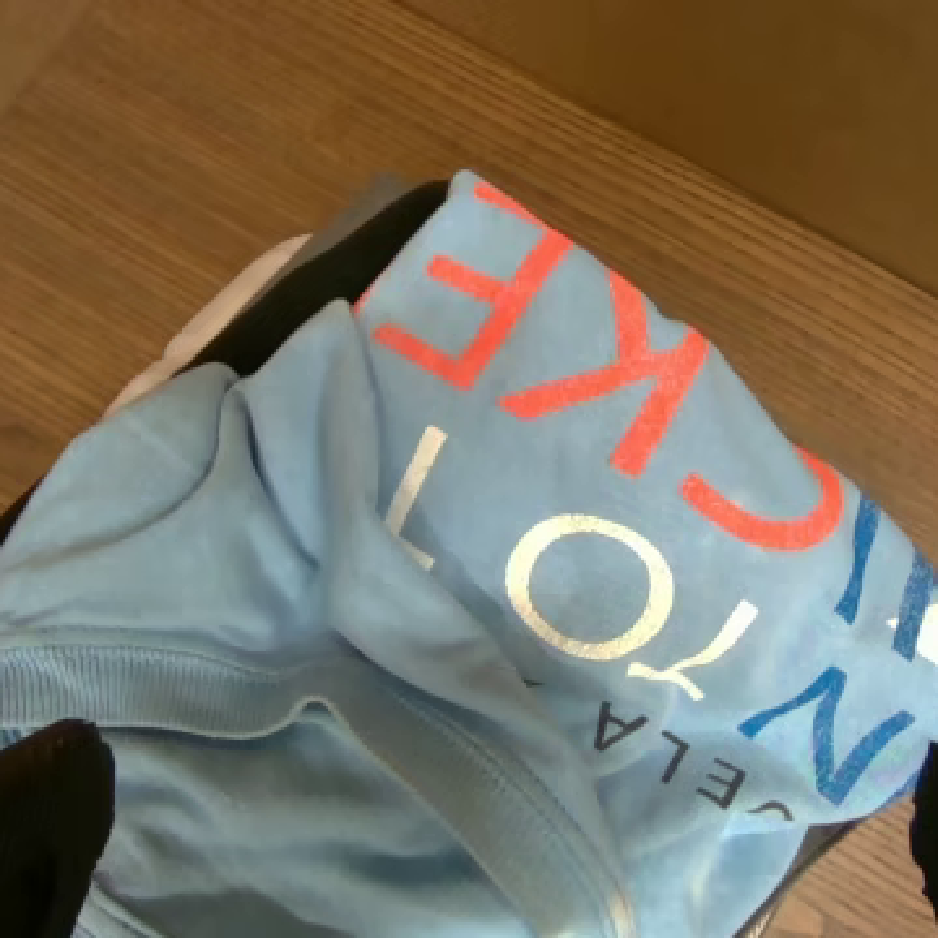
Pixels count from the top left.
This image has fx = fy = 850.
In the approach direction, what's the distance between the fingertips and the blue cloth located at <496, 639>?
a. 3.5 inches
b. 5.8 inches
a.
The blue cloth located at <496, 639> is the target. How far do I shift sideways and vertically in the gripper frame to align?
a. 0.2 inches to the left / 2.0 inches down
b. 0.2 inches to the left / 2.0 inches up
a.
